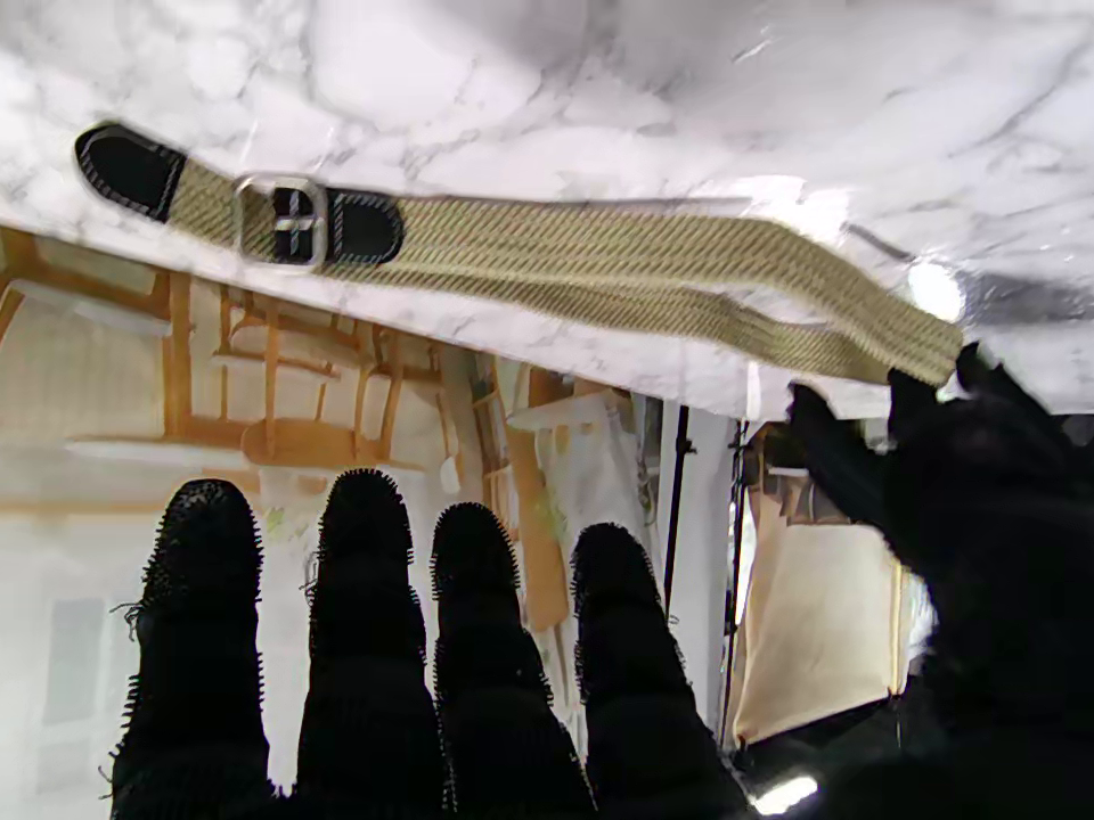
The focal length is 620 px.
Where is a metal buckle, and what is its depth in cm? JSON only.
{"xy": [296, 223], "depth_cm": 29.8}
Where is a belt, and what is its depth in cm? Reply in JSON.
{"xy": [595, 265], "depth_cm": 29.5}
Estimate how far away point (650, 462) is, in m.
1.414
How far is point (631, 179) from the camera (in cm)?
25.9
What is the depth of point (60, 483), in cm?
49.1
